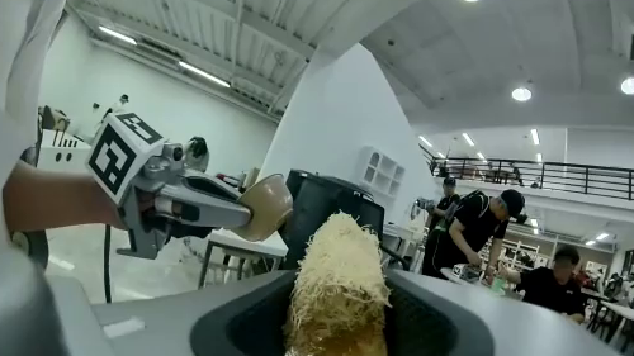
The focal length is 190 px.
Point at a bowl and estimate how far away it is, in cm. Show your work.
Position in the image: (265, 204)
Edges: (235, 232), (287, 187)
Size in the image = sqrt((287 - 235)^2 + (232 - 187)^2) = 69 px
Physical size: about 9.0 cm
Depth = focal length * physical size / size in the image = 190 * 9.0 / 69 = 24.8 cm
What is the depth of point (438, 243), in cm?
156.4
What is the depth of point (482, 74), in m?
4.66
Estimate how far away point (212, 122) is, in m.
4.18
